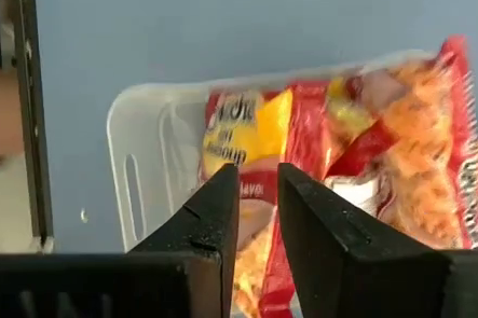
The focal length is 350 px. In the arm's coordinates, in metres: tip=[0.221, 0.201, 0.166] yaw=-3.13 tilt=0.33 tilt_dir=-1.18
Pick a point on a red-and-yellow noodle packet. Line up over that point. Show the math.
Red-and-yellow noodle packet: at (414, 93)
Spot straight below the gripper: (268, 157)
Offset right in the picture ≈ 0.073 m
Offset up in the picture ≈ 0.031 m
Picture right, in the arm's axes = (cos(yaw), sin(yaw)) = (cos(-3.13), sin(-3.13)) = (-1.000, -0.012)
Picture up, in the arm's axes = (-sin(yaw), cos(yaw)) = (0.012, -1.000)
Move = offset right × picture right + offset up × picture up = 0.073 × (-1.000, -0.012) + 0.031 × (0.012, -1.000) = (-0.073, -0.032) m
Target = tip + move = (0.221, 0.201) + (-0.073, -0.032) = (0.148, 0.169) m
Length of the move = √((-0.073)² + (-0.032)²) = 0.080 m
Lined up already (within 0.02 m)? 0.080 ≥ 0.02, so no
